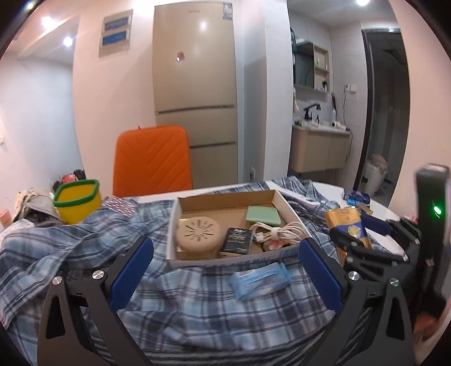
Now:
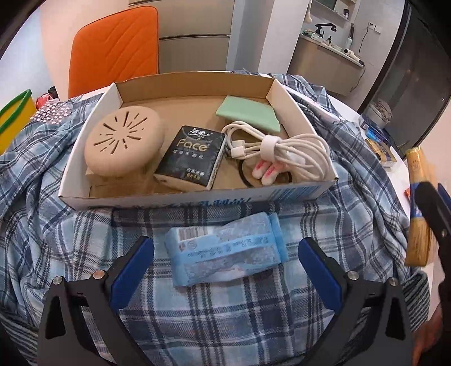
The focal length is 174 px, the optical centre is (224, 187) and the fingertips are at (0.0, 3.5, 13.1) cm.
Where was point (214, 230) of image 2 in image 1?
[255, 270]
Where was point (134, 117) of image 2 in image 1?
[204, 223]
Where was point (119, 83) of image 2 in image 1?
[181, 198]
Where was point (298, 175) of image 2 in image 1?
[291, 243]
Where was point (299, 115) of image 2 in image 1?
[291, 211]
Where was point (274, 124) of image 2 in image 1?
[277, 219]
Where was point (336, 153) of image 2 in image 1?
[319, 226]
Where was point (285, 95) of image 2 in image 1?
[283, 200]
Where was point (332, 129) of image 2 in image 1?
[314, 213]
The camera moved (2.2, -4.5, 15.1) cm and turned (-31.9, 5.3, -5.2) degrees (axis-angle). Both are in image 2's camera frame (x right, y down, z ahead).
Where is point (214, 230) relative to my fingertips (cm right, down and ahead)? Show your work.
In image 1: (255, 270)
Lens distortion: too large to triangulate
Depth: about 10.7 cm
Right of the camera = (x - centre x) * depth / focal length = (214 - 224) * 10.7 / 174 = -0.6 cm
Down from the camera = (y - centre y) * depth / focal length = (230 - 187) * 10.7 / 174 = 2.6 cm
From the fingertips = (right, down, depth) - fingertips = (-0.6, 2.6, 10.7) - (0.0, 3.5, 13.1) = (-0.6, -0.9, -2.4) cm
Between the fingers? maybe
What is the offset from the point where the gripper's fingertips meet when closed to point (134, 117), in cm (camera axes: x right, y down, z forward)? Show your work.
In image 1: (204, 223)
Lens distortion: too large to triangulate
Depth: about 13.8 cm
Right of the camera: about -8.4 cm
Down from the camera: about -6.6 cm
From the fingertips = (right, down, depth) - fingertips = (-8.4, -6.6, 13.8) - (0.0, 3.5, 13.1) = (-8.4, -10.1, 0.7) cm
Between the fingers? no
